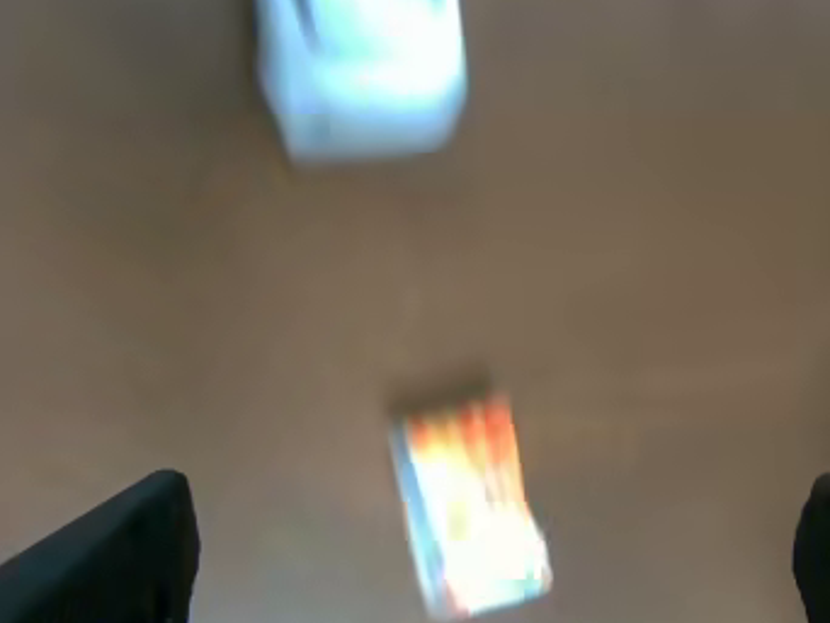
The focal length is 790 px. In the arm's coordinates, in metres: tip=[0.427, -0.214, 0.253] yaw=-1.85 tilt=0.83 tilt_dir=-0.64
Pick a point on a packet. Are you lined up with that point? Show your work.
Packet: at (467, 507)
Where the gripper would land if lowered vertically: (262, 493)
Error right in the picture: about 0.078 m
Error up in the picture: about -0.005 m
Picture right, in the arm's axes = (cos(yaw), sin(yaw)) = (cos(-1.85), sin(-1.85)) = (-0.276, -0.961)
Picture up, in the arm's axes = (-sin(yaw), cos(yaw)) = (0.961, -0.276)
Move = error right * picture right + error up * picture up = 0.078 * (-0.276, -0.961) + (-0.005) * (0.961, -0.276) = (-0.026, -0.074) m
New position = tip + move = (0.427, -0.214) + (-0.026, -0.074) = (0.401, -0.288) m
Distance to move = sqrt((-0.026)^2 + (-0.074)^2) = 0.078 m
Lined up (within 0.02 m)? 0.078 >= 0.02, so no
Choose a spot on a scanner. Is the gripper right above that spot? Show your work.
Scanner: at (355, 10)
Where the gripper would land if lowered vertically: (262, 493)
Error right in the picture: about 0.013 m
Error up in the picture: about 0.193 m
Picture right, in the arm's axes = (cos(yaw), sin(yaw)) = (cos(-1.85), sin(-1.85)) = (-0.276, -0.961)
Picture up, in the arm's axes = (-sin(yaw), cos(yaw)) = (0.961, -0.276)
Move = error right * picture right + error up * picture up = 0.013 * (-0.276, -0.961) + 0.193 * (0.961, -0.276) = (0.182, -0.066) m
New position = tip + move = (0.427, -0.214) + (0.182, -0.066) = (0.609, -0.280) m
Distance to move = sqrt(0.182^2 + (-0.066)^2) = 0.194 m
Lined up (within 0.02 m)? 0.194 >= 0.02, so no
